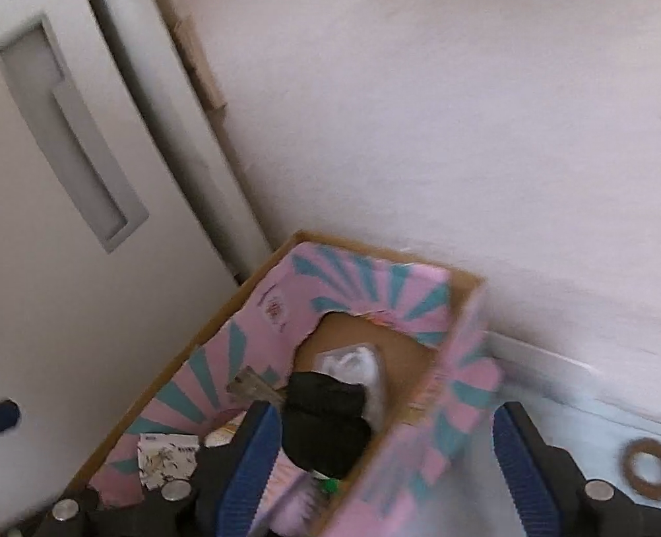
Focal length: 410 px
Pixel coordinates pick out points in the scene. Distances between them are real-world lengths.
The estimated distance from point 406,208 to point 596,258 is 13.4 cm.
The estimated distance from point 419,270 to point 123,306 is 27.9 cm.
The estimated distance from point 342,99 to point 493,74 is 10.7 cm.
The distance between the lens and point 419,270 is 28.8 cm.
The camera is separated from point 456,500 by 24.6 cm.
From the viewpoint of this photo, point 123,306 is 36.1 cm away.
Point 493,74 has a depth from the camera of 17.5 cm.
